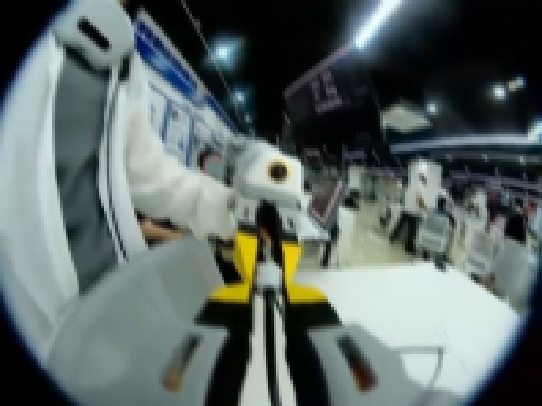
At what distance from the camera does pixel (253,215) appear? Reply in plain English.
Roughly 20 centimeters.
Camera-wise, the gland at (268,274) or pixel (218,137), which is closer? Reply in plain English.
The closer one is the gland at (268,274).
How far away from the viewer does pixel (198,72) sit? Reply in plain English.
Somewhere near 205 centimeters.
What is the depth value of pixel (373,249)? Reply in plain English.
Looks like 279 centimeters.
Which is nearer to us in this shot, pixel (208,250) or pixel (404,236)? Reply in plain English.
Pixel (208,250) is nearer.
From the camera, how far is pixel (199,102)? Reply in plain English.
229 centimeters or so.
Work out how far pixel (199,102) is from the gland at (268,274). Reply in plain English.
Looks like 292 centimeters.
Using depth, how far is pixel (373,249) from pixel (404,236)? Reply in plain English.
It comes to 125 centimeters.
